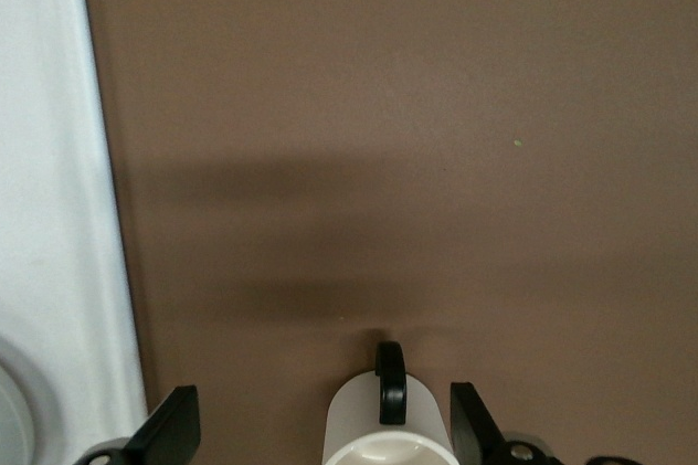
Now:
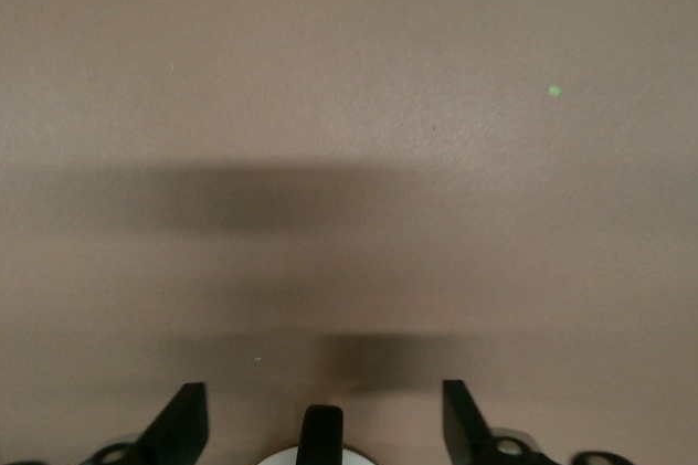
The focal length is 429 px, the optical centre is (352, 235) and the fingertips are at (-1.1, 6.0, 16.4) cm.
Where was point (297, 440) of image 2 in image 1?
[372, 366]
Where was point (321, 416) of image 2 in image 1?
[390, 344]
